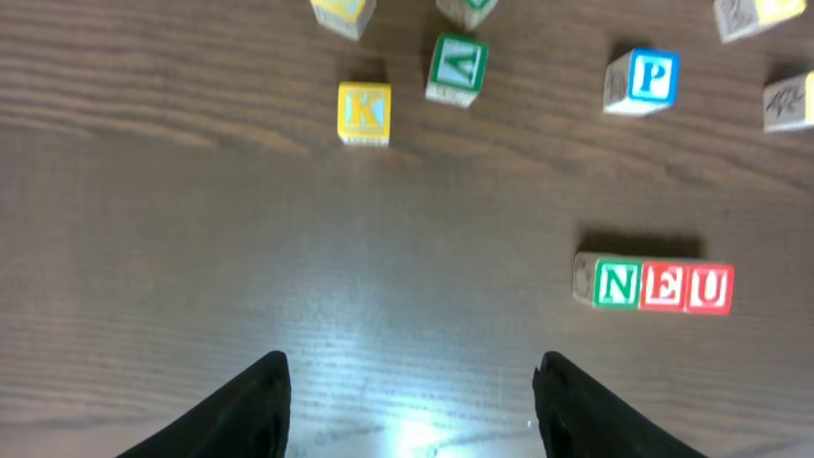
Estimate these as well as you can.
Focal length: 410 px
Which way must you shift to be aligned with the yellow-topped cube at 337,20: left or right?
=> left
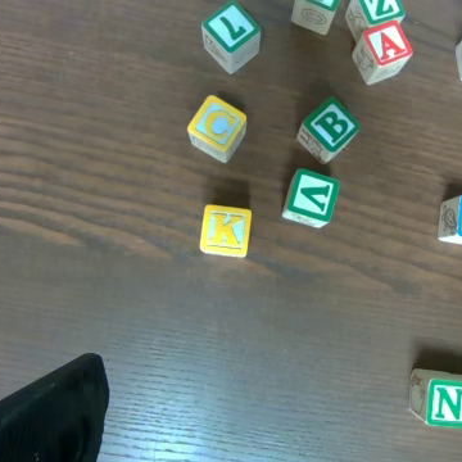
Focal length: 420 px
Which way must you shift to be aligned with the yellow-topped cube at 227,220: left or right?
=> left
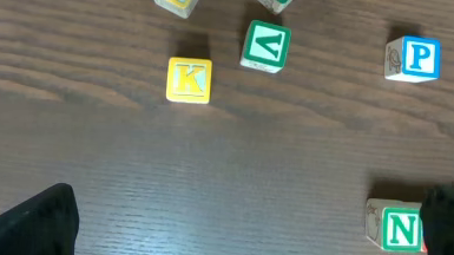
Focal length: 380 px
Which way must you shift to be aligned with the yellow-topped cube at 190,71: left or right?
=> left
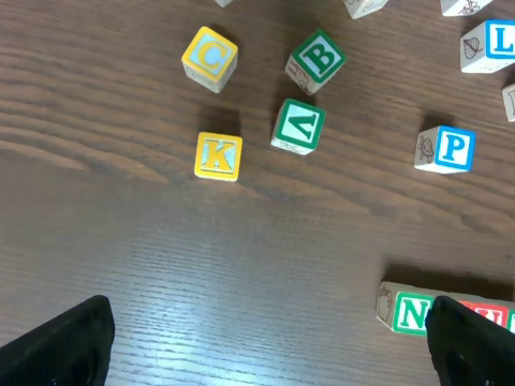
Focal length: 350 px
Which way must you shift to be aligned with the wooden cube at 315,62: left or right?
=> right
